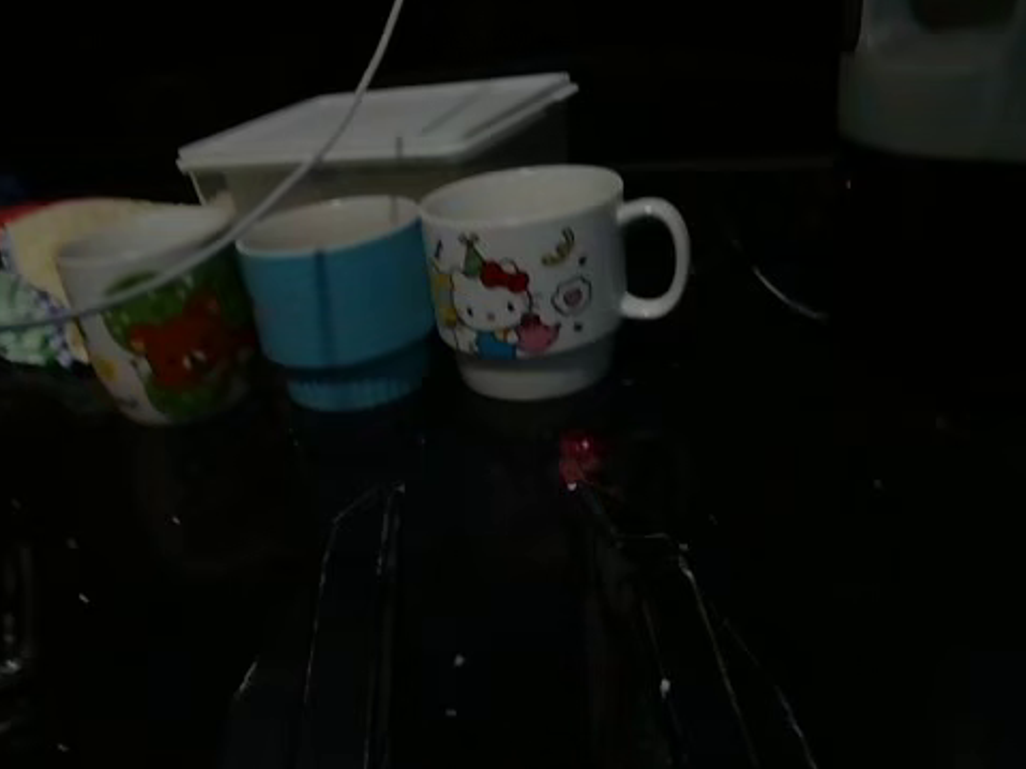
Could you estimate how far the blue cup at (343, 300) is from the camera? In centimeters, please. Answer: 36.3 centimeters
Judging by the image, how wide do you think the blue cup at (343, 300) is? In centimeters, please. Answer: 7.8 centimeters
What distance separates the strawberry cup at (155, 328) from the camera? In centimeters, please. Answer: 38.3 centimeters
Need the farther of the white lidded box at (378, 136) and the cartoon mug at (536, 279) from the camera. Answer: the white lidded box
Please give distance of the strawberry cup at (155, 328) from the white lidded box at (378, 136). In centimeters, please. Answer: 14.4 centimeters
